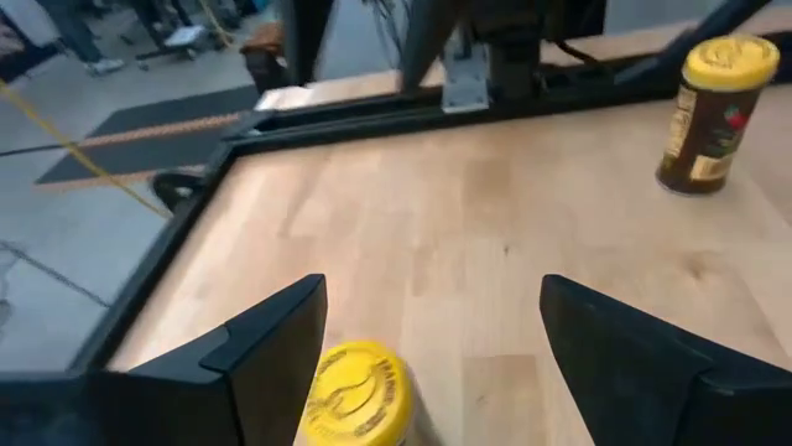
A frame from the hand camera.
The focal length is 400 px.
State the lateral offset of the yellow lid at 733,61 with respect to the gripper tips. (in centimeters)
Maybe 20.2 cm right.
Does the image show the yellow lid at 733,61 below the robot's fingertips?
No.
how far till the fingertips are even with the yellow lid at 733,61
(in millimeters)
The yellow lid at 733,61: 178 mm.
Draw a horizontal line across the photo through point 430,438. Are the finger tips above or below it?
In the photo, the finger tips are above point 430,438.
